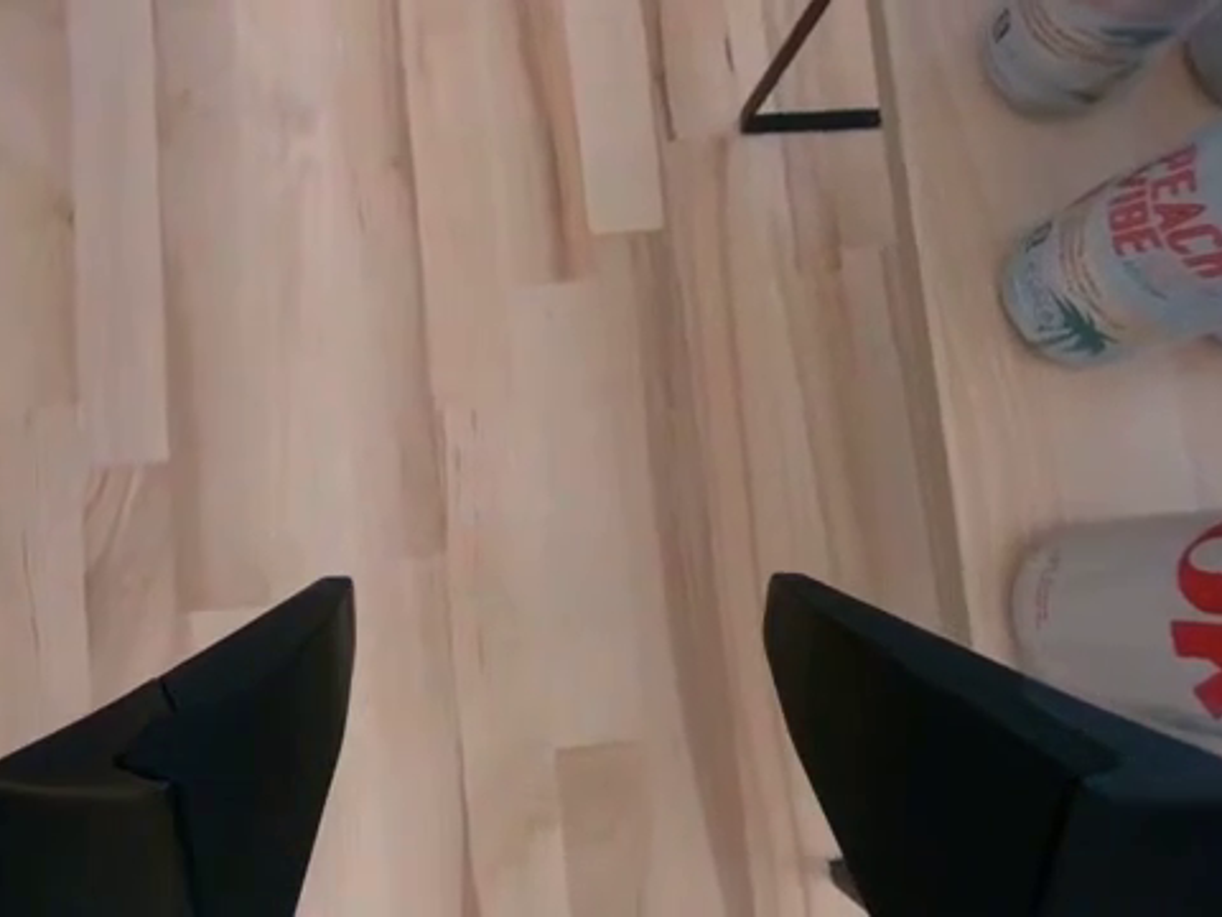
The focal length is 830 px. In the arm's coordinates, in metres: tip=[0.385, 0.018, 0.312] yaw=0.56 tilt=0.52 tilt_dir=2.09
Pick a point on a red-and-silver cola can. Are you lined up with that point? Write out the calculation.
Red-and-silver cola can: pixel (1164, 599)
Spot straight below the gripper: (502, 600)
Offset right in the image ~ 0.173 m
Offset up in the image ~ 0.000 m
Image right, in the arm's axes = (cos(yaw), sin(yaw)) = (cos(0.56), sin(0.56)) = (0.847, 0.531)
Image up, in the arm's axes = (-sin(yaw), cos(yaw)) = (-0.531, 0.847)
Move = offset right * image right + offset up * image up = 0.173 * (0.847, 0.531) + 0.000 * (-0.531, 0.847) = (0.147, 0.092) m
Target = tip + move = (0.385, 0.018) + (0.147, 0.092) = (0.532, 0.110) m
Length of the move = sqrt(0.147**2 + 0.092**2) = 0.173 m
Lined up (within 0.02 m)? 0.173 >= 0.02, so no
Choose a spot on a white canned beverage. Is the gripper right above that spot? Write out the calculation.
White canned beverage: pixel (1169, 258)
Spot straight below the gripper: (502, 600)
Offset right in the image ~ 0.181 m
Offset up in the image ~ 0.094 m
Image right, in the arm's axes = (cos(yaw), sin(yaw)) = (cos(0.56), sin(0.56)) = (0.847, 0.531)
Image up, in the arm's axes = (-sin(yaw), cos(yaw)) = (-0.531, 0.847)
Move = offset right * image right + offset up * image up = 0.181 * (0.847, 0.531) + 0.094 * (-0.531, 0.847) = (0.103, 0.176) m
Target = tip + move = (0.385, 0.018) + (0.103, 0.176) = (0.488, 0.194) m
Length of the move = sqrt(0.103**2 + 0.176**2) = 0.204 m
Lined up (within 0.02 m)? 0.204 >= 0.02, so no
